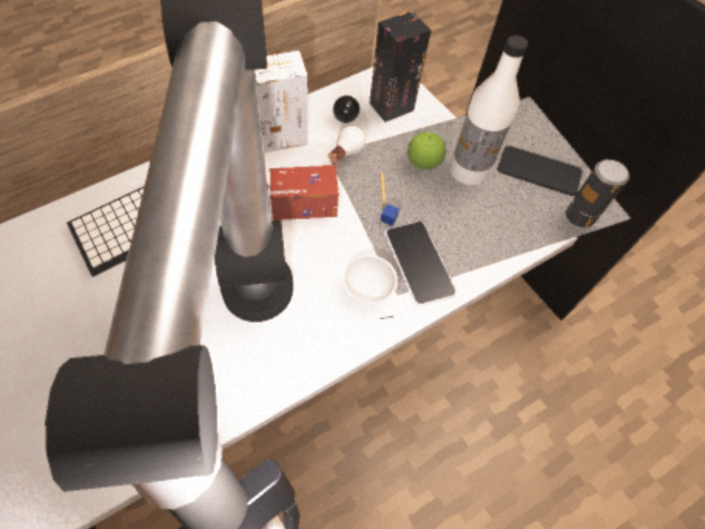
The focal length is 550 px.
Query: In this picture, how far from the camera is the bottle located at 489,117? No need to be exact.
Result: ~91 cm
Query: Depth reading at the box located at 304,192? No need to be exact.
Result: ~94 cm
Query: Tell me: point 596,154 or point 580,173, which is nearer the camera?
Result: Point 580,173
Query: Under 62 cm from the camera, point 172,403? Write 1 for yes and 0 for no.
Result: 1
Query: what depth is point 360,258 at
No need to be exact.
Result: ~94 cm
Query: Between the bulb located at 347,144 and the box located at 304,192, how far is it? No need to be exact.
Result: ~16 cm
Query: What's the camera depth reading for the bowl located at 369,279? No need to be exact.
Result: ~95 cm
